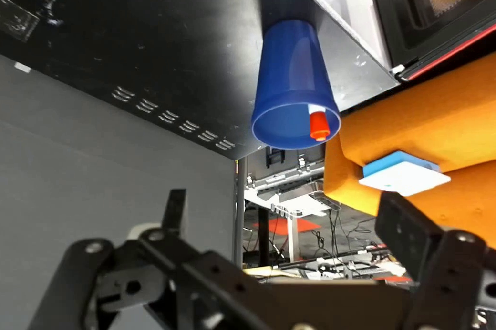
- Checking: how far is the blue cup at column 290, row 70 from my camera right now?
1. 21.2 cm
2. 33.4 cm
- 2. 33.4 cm
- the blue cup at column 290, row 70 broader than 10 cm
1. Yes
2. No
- 2. No
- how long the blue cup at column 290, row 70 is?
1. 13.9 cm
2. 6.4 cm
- 1. 13.9 cm
